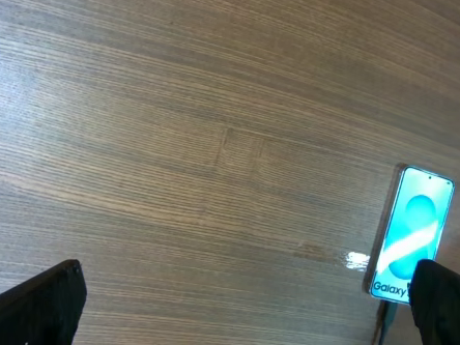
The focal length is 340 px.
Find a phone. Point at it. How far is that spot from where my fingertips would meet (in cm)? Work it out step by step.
Where the fingertips would meet: pixel (247, 278), depth ≈ 9.5 cm
Phone: pixel (423, 193), depth ≈ 36.7 cm
Forward = object depth − fingertip depth = 36.7 − 9.5 = 27.2 cm
Right of the fingertips ≈ 19.0 cm
Down from the fingertips ≈ 0.3 cm
Total distance = √(forward² + right² + down²) = √(27.2² + 19.0² + 0.3²) = 33.2 cm
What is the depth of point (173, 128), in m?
0.303
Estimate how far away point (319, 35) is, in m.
0.336
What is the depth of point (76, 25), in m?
0.280
